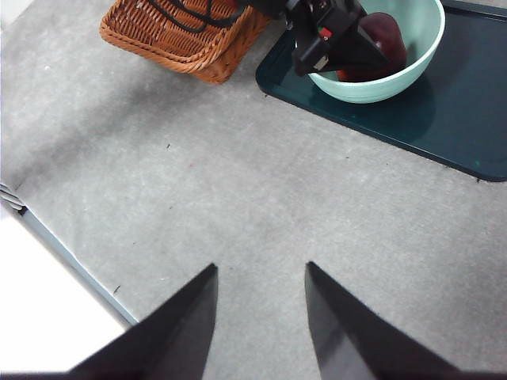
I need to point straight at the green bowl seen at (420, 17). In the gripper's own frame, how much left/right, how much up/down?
right: 5.4 in, up: 3.9 in

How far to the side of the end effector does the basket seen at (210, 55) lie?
left: 1.9 in

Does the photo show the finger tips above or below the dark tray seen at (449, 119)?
below

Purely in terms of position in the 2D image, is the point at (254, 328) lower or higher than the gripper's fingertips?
lower

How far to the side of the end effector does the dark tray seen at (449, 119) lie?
right: 6.3 in

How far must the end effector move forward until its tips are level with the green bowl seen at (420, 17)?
9.3 in

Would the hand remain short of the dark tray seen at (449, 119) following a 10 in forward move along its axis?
no

